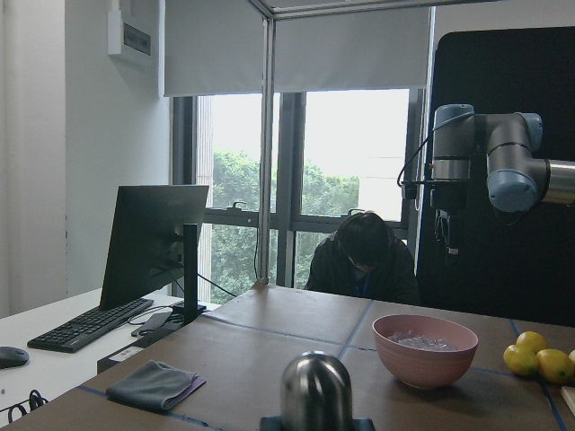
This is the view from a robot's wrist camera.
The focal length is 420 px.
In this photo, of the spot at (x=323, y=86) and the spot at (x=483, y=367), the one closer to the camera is the spot at (x=483, y=367).
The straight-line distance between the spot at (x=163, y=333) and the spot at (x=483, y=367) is 775 millimetres.
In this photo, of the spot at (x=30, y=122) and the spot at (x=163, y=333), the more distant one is the spot at (x=30, y=122).
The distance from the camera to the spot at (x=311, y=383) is 158 millimetres.
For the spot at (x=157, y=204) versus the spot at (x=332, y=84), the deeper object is the spot at (x=332, y=84).
